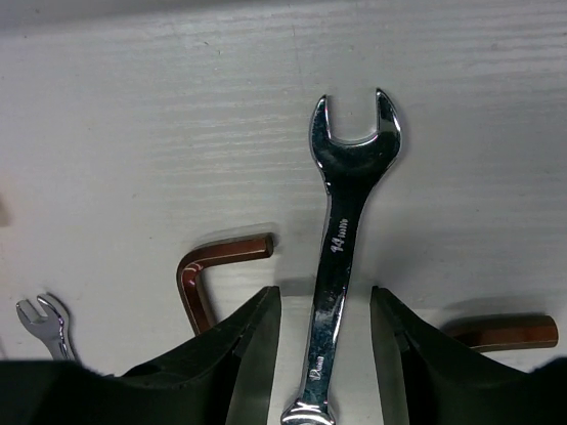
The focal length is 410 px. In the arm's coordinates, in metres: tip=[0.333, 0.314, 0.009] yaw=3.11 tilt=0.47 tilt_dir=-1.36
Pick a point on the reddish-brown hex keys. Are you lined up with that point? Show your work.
Reddish-brown hex keys: pixel (210, 264)
Going straight down, the gripper lands at: (324, 296)
Error right in the image: about -0.040 m
Error up in the image: about 0.013 m
Image right, in the arm's axes = (cos(yaw), sin(yaw)) = (cos(3.11), sin(3.11)) = (-1.000, 0.032)
Image up, in the arm's axes = (-sin(yaw), cos(yaw)) = (-0.032, -1.000)
Move = error right * image right + error up * image up = -0.040 * (-1.000, 0.032) + 0.013 * (-0.032, -1.000) = (0.040, -0.014) m
New position = tip + move = (0.333, 0.314) + (0.040, -0.014) = (0.373, 0.300) m
Length of the move = sqrt(0.040^2 + (-0.014)^2) = 0.042 m
Lined up (within 0.02 m)? 0.042 >= 0.02, so no
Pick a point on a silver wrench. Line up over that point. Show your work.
Silver wrench: pixel (343, 201)
Going straight down, the gripper lands at: (324, 296)
Error right in the image: about 0.007 m
Error up in the image: about 0.036 m
Image right, in the arm's axes = (cos(yaw), sin(yaw)) = (cos(3.11), sin(3.11)) = (-1.000, 0.032)
Image up, in the arm's axes = (-sin(yaw), cos(yaw)) = (-0.032, -1.000)
Move = error right * image right + error up * image up = 0.007 * (-1.000, 0.032) + 0.036 * (-0.032, -1.000) = (-0.008, -0.036) m
New position = tip + move = (0.333, 0.314) + (-0.008, -0.036) = (0.325, 0.278) m
Length of the move = sqrt((-0.008)^2 + (-0.036)^2) = 0.037 m
Lined up before the move (within 0.02 m)? 0.037 >= 0.02, so no
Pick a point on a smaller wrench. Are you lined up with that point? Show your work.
Smaller wrench: pixel (39, 319)
Going straight down, the gripper lands at: (324, 296)
Error right in the image: about -0.123 m
Error up in the image: about -0.020 m
Image right, in the arm's axes = (cos(yaw), sin(yaw)) = (cos(3.11), sin(3.11)) = (-1.000, 0.032)
Image up, in the arm's axes = (-sin(yaw), cos(yaw)) = (-0.032, -1.000)
Move = error right * image right + error up * image up = -0.123 * (-1.000, 0.032) + (-0.020) * (-0.032, -1.000) = (0.124, 0.016) m
New position = tip + move = (0.333, 0.314) + (0.124, 0.016) = (0.457, 0.330) m
Length of the move = sqrt(0.124^2 + 0.016^2) = 0.125 m
Lined up (within 0.02 m)? 0.125 >= 0.02, so no
